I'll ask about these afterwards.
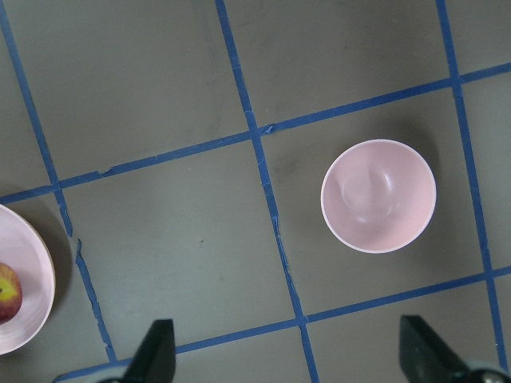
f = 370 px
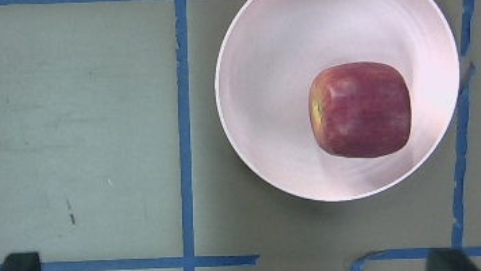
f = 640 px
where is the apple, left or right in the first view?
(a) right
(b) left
b
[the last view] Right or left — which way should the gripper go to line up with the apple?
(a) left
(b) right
b
